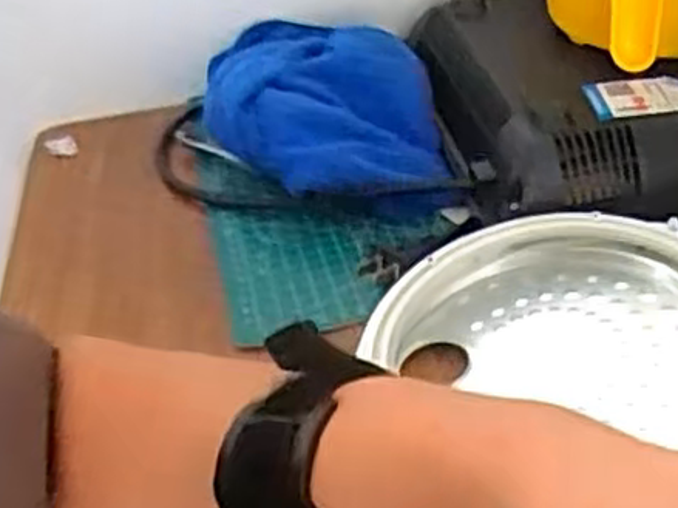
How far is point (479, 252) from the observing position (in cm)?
54.7

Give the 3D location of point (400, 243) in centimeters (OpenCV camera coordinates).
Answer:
(3.7, -0.6, 61.1)

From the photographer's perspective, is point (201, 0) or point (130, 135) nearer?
point (201, 0)

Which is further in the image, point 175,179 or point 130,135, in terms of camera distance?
point 130,135

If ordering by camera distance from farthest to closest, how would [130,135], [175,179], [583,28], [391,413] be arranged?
[130,135] > [175,179] > [583,28] > [391,413]

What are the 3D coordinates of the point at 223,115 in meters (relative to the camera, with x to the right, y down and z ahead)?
(-0.069, -0.088, 0.693)

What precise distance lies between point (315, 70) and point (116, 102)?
17.2 cm

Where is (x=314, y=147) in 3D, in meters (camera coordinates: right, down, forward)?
(-0.012, -0.063, 0.636)

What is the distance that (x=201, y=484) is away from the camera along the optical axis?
0.366 meters

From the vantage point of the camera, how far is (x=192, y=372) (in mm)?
384

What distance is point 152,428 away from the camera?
0.386 m

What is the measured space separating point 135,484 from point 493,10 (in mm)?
453

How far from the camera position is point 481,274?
0.553 metres

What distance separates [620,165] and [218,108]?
0.855 ft

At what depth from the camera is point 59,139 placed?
0.775 m

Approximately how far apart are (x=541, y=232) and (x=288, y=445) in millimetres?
249

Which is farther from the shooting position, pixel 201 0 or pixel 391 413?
pixel 201 0

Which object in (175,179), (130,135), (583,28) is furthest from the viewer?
(130,135)

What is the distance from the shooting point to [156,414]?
1.269 feet

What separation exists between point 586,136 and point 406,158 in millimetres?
112

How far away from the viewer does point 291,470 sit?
12.87 inches

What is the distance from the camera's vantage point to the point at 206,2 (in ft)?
2.194

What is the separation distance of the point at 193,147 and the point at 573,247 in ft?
0.971
